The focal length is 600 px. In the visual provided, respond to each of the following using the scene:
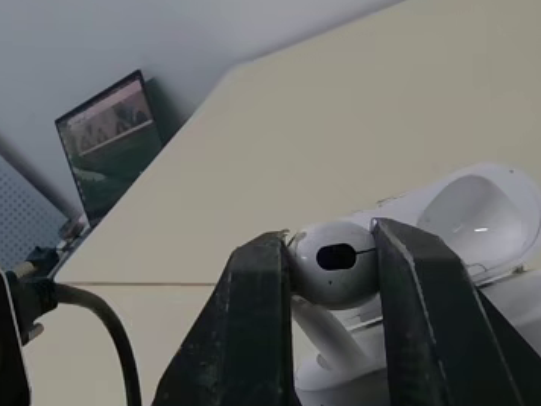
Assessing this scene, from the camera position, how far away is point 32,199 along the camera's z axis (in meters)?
1.390

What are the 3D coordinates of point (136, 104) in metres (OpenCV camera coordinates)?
(-0.211, -0.156, 0.922)

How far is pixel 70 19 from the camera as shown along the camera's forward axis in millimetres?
917

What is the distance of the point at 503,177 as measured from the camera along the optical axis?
106mm

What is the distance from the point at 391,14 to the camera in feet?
2.015

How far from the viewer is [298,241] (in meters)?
0.098

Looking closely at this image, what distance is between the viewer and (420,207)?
0.111 m

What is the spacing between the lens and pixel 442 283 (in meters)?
0.074

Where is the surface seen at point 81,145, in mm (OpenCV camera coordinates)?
(-344, -106, 1070)

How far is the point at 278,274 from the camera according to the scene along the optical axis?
80 millimetres

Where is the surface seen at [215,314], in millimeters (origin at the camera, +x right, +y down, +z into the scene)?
(-7, 14, 75)

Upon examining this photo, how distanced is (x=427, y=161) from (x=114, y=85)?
0.694m

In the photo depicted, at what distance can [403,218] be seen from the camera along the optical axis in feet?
0.367
